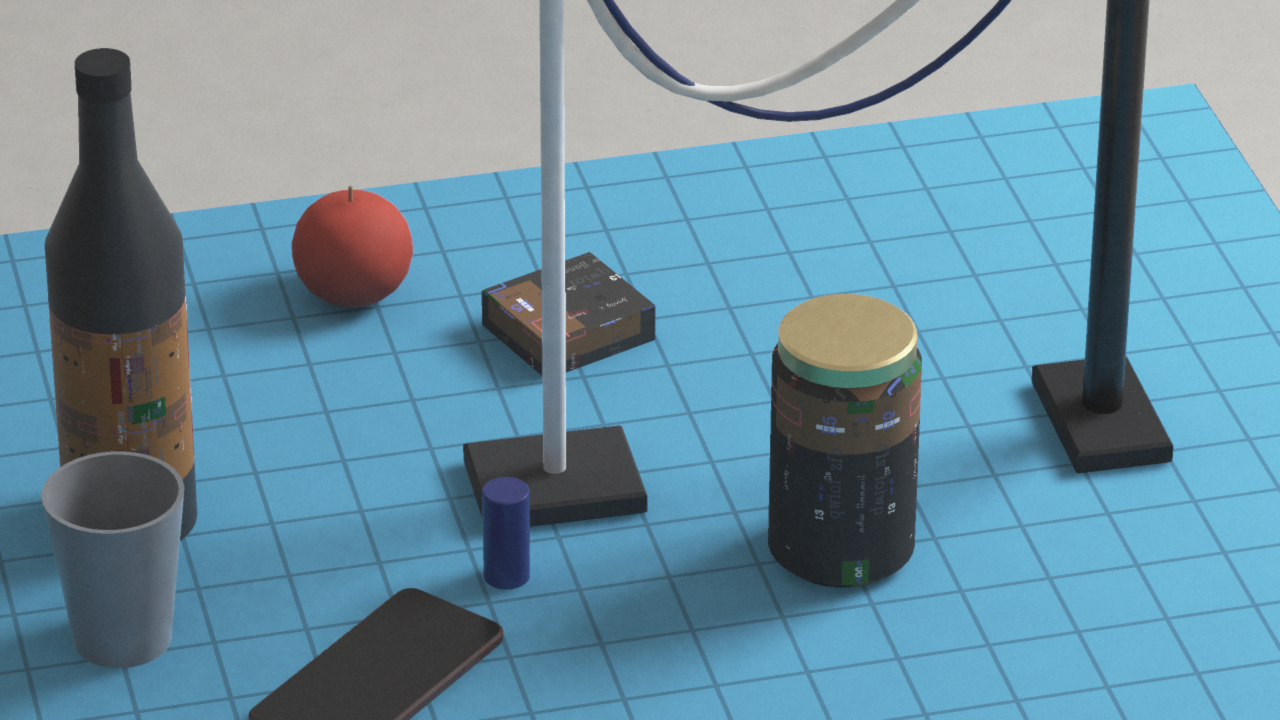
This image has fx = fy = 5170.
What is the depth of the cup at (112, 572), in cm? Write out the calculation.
Real span ≈ 11.8 cm
Endpoints: (112, 452), (112, 667)
Span in the image = 667 − 452 = 215 px
Depth = focal length × real span ÷ span in the image = 5170 × 11.8 ÷ 215 = 283.7 cm
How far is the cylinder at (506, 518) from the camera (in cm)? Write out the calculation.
Real span ≈ 6.5 cm
Endpoints: (506, 477), (506, 589)
Span in the image = 589 − 477 = 112 px
Depth = focal length × real span ÷ span in the image = 5170 × 6.5 ÷ 112 = 300.0 cm
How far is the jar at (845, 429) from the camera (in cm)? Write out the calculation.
Real span ≈ 16.4 cm
Endpoints: (842, 586), (848, 294)
Span in the image = √((848 − 842)² + (586 − 294)²) = 292 px
Depth = focal length × real span ÷ span in the image = 5170 × 16.4 ÷ 292 = 290.4 cm
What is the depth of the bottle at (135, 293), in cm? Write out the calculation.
Real span ≈ 7.5 cm
Endpoints: (48, 299), (184, 291)
Span in the image = √((184 − 48)² + (299 − 291)²) = 136 px
Depth = focal length × real span ÷ span in the image = 5170 × 7.5 ÷ 136 = 285.1 cm
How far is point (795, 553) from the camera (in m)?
2.892
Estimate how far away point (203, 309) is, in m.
3.135
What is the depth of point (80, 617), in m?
2.820
